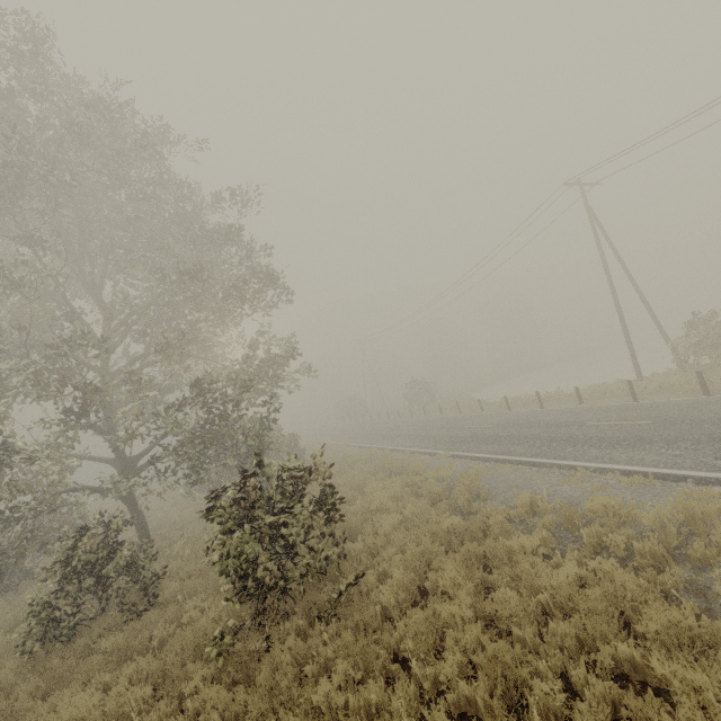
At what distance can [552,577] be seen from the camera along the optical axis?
6.00 metres

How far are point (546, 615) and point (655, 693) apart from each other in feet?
5.22

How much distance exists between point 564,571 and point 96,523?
10.4 metres

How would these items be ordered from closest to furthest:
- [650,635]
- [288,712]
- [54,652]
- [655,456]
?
[650,635] < [288,712] < [54,652] < [655,456]

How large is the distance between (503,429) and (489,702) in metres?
13.8

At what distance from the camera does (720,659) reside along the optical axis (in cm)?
374

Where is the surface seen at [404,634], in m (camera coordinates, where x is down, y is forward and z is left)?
(4.20, 5.52, -0.68)

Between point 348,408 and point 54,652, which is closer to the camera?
point 54,652

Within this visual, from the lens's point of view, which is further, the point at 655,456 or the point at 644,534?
the point at 655,456

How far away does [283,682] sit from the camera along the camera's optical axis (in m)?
4.74

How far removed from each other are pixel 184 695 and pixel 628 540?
772cm

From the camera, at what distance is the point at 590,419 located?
14117 mm

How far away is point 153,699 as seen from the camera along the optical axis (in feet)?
19.4

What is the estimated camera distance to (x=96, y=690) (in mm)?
6312

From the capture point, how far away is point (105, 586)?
890cm

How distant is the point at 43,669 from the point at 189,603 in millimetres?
2565

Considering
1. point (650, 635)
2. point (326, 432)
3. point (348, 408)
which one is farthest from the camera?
point (348, 408)

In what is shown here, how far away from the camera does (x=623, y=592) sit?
509cm

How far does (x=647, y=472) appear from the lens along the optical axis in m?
8.48

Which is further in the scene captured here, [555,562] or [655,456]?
[655,456]

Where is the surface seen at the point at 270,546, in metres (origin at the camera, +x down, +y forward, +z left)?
(3.56, 6.88, 1.71)

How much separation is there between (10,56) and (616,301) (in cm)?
2730

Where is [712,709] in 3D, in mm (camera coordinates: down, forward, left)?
(3055, 3158, -3084)
